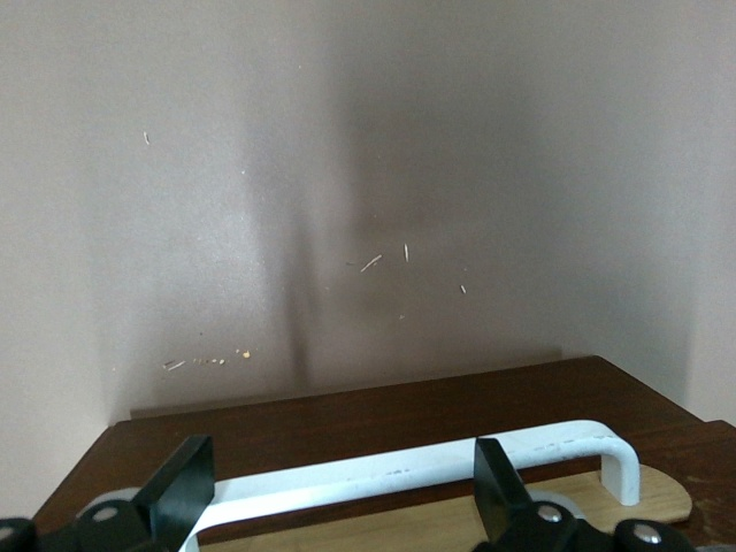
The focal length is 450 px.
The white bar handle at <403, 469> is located 23 mm from the end effector's fingertips.
